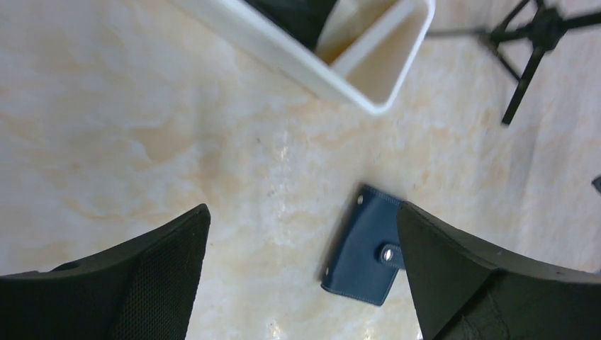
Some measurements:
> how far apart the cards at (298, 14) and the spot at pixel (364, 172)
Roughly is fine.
15 centimeters
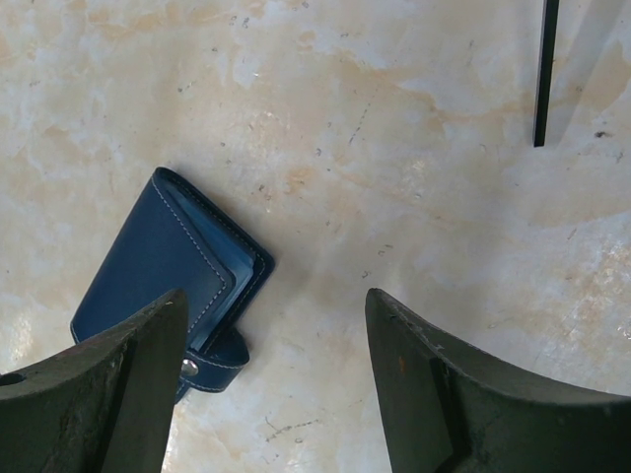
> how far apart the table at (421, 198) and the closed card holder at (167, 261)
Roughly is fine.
11 centimeters
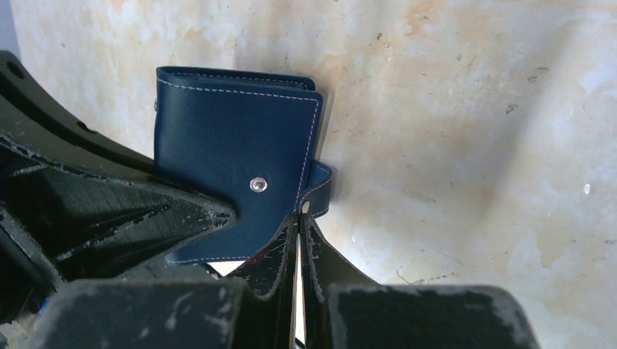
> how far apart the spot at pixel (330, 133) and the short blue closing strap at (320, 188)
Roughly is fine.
3 centimeters
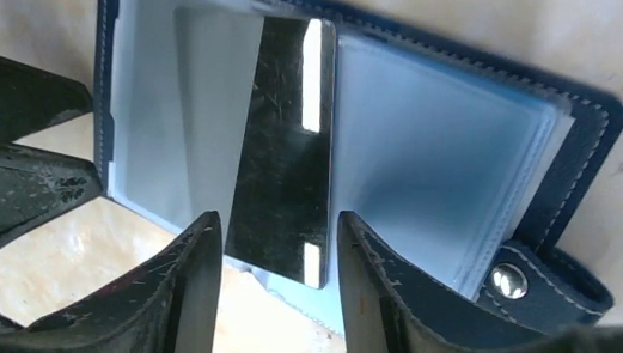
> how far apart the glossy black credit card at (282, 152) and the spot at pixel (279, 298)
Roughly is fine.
5 centimeters
